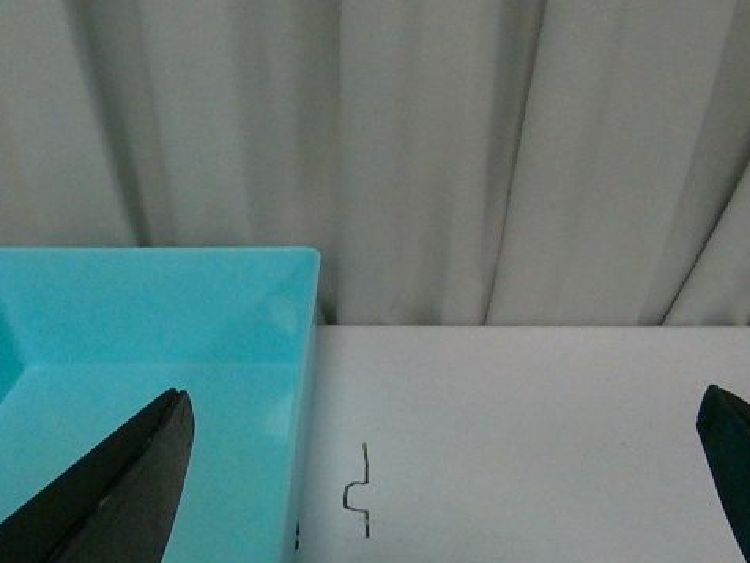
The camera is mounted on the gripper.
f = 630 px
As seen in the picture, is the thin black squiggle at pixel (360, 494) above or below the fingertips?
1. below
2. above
1.

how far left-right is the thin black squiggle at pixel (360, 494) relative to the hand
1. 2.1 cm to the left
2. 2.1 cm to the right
1.

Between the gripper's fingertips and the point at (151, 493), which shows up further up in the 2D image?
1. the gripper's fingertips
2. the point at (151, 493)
1.

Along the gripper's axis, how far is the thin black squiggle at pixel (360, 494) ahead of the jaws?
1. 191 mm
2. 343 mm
1.

